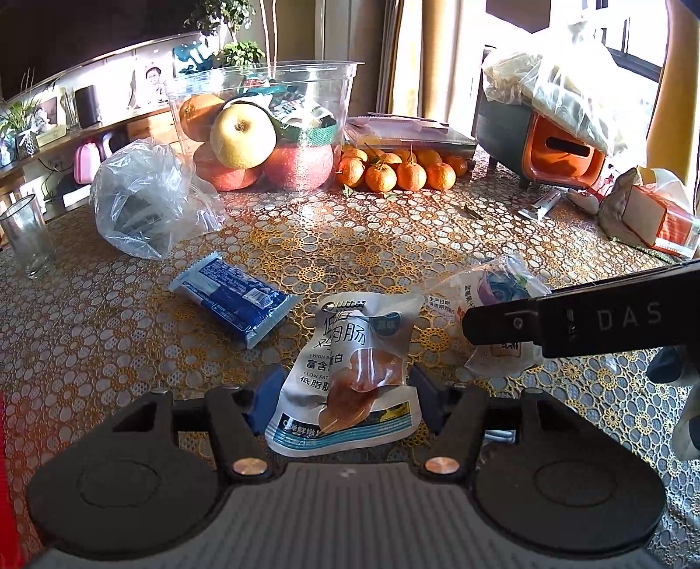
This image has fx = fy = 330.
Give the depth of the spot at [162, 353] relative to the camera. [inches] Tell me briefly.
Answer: The spot at [162, 353] has a depth from the camera of 7.3 inches.
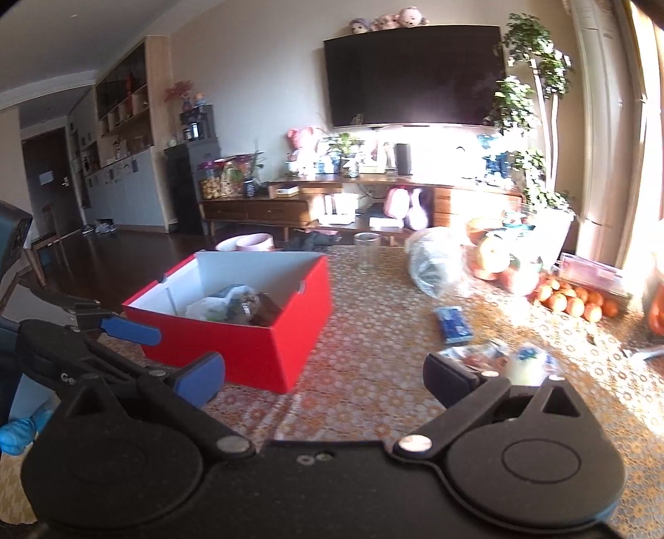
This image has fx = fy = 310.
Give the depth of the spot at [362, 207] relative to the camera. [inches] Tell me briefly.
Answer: The spot at [362, 207] has a depth from the camera of 85.7 inches.
